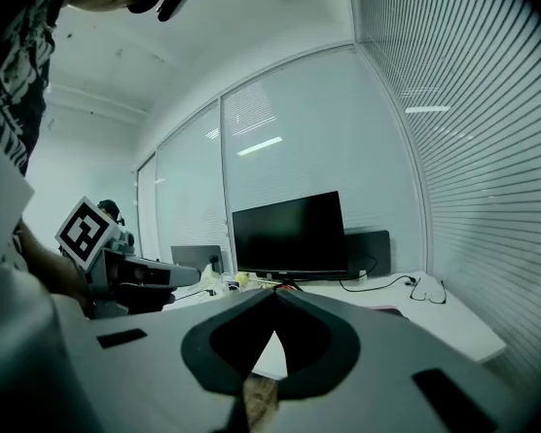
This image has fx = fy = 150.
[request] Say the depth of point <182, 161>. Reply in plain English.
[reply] Roughly 1.40 m.
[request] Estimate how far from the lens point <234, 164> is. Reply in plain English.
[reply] 1.09 m from the camera.
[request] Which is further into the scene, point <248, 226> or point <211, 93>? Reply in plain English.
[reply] That would be point <211, 93>.
